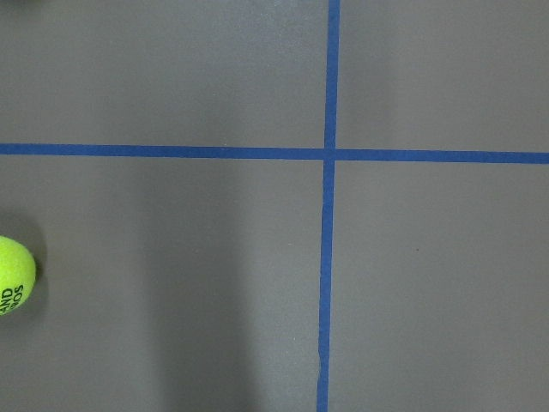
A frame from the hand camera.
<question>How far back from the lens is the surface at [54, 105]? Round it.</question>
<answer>approx. 36 centimetres</answer>
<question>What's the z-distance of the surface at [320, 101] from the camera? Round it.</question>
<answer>approx. 35 centimetres</answer>
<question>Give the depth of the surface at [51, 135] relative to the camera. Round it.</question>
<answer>approx. 36 centimetres</answer>
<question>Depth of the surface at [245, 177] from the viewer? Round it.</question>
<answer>approx. 36 centimetres</answer>
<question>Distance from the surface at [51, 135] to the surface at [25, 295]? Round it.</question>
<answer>approx. 14 centimetres</answer>
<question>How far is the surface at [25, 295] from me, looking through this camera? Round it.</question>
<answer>approx. 33 centimetres</answer>
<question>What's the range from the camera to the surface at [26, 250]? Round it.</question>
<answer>approx. 34 centimetres</answer>
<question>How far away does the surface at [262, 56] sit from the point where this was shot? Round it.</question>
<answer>approx. 35 centimetres</answer>
